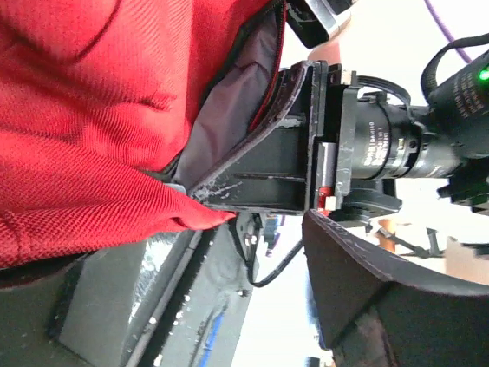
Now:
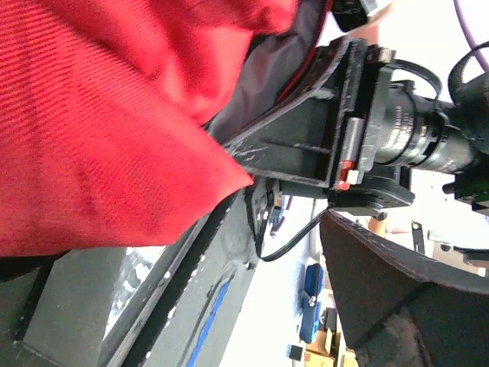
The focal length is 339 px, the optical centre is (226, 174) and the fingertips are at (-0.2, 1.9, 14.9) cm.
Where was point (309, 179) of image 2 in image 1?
[288, 210]
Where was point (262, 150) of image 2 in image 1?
[236, 186]
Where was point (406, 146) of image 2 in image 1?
[385, 161]
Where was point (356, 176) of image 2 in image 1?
[334, 202]
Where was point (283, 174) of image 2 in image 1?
[260, 209]
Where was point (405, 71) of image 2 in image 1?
[370, 87]
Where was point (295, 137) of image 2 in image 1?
[268, 168]
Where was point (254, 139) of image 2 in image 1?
[226, 176]
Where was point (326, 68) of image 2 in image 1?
[289, 95]
